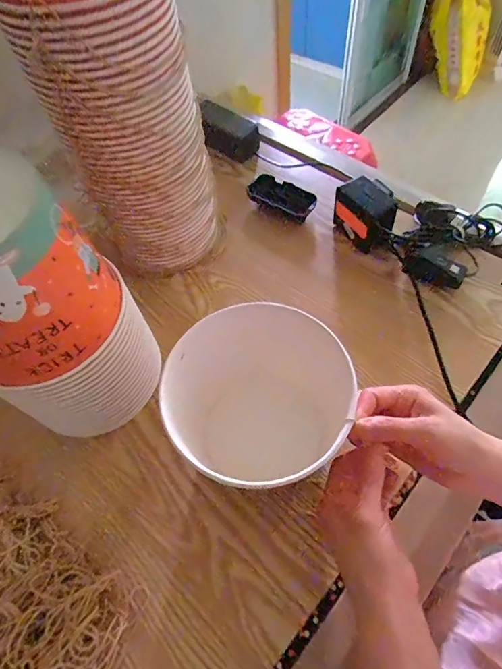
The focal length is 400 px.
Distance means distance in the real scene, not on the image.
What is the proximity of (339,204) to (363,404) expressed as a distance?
1.112 ft

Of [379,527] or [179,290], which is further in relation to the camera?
[179,290]

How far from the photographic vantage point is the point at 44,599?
0.348 meters

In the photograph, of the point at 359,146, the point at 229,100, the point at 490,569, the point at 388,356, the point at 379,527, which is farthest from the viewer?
the point at 229,100

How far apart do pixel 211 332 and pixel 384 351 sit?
0.245m

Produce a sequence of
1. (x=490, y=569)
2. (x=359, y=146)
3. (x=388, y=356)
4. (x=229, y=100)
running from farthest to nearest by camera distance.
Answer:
(x=229, y=100) > (x=359, y=146) > (x=388, y=356) > (x=490, y=569)

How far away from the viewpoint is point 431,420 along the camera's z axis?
320mm

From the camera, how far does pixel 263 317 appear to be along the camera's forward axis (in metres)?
0.386

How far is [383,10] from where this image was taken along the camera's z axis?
2.008 metres

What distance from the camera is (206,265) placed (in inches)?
23.29

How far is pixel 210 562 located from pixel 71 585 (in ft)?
0.416

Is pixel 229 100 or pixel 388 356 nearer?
pixel 388 356

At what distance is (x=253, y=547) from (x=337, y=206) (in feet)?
1.483

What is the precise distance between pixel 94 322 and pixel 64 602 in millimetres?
246

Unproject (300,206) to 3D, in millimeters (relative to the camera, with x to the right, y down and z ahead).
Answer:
(77, -200, 623)

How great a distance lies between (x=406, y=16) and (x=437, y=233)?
2.331 metres

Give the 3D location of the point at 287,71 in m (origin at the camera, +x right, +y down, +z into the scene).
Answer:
(0.128, -0.929, 1.419)

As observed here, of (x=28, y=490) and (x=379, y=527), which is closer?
(x=379, y=527)

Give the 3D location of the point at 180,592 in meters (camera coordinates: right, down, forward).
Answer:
(-0.067, 0.245, 0.382)

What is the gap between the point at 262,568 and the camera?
38.8 cm

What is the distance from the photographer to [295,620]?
1.196ft

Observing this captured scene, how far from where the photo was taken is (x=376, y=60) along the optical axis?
2.114 m

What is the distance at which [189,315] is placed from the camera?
54.8 cm
